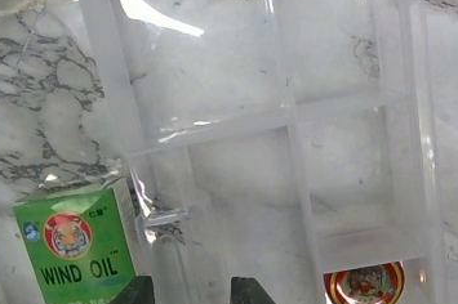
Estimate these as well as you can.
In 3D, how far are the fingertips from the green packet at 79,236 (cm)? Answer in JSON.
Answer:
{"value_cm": 3.7}
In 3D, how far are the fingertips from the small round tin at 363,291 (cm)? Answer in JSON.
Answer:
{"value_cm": 5.9}
